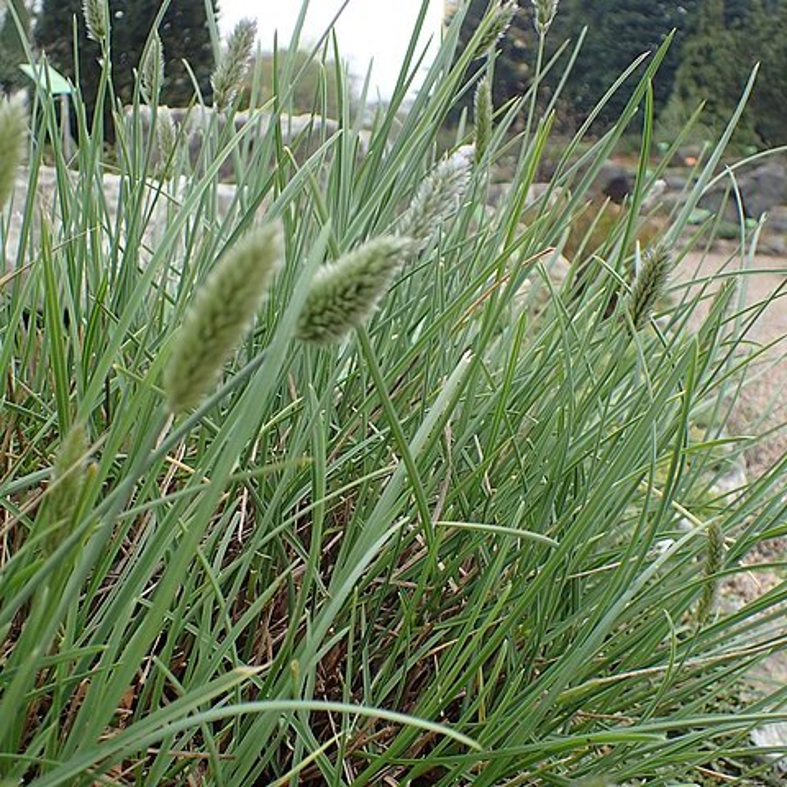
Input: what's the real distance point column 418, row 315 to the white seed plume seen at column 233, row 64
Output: It comes to 170 millimetres.
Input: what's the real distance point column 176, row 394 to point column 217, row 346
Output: It comes to 16 millimetres.
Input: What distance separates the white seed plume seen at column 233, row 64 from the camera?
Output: Around 593 millimetres.
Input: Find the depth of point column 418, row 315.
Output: It's about 711 millimetres away.
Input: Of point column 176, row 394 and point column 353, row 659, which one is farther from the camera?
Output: Point column 353, row 659, by depth.
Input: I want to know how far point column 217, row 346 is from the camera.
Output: I'd say 335 millimetres.
